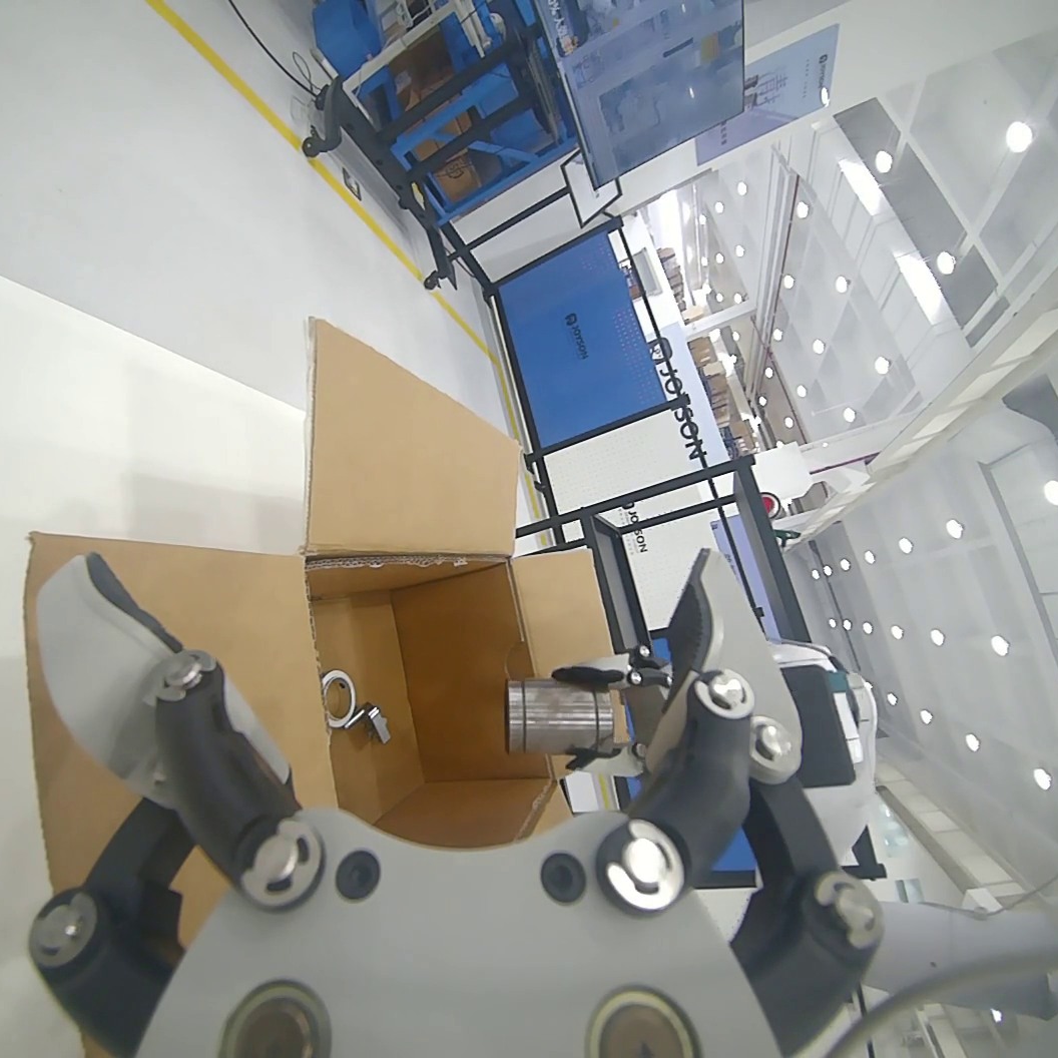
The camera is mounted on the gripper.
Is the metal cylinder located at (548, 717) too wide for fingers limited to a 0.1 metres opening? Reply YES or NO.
NO.
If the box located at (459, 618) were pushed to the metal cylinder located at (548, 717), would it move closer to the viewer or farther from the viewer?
Closer.
